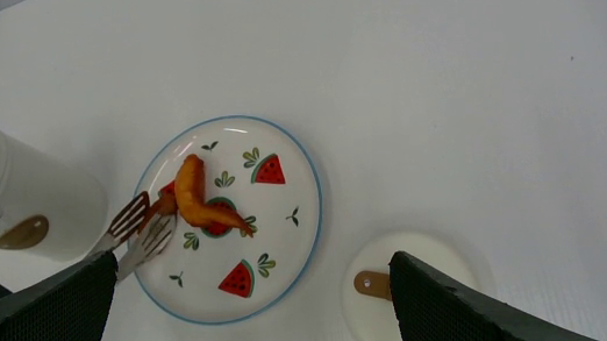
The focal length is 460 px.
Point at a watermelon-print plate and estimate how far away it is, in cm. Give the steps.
Pixel: (218, 275)
Edge pixels: (229, 116), (229, 321)
Size in the image = 321 - 116 = 205 px
Actual size ~ 20.4 cm
Depth = focal length * actual size / size in the image = 460 * 20.4 / 205 = 45.8 cm
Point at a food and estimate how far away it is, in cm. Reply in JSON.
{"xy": [197, 213], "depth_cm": 43.5}
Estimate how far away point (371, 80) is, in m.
0.439
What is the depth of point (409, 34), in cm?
44.0
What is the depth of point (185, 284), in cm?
43.7
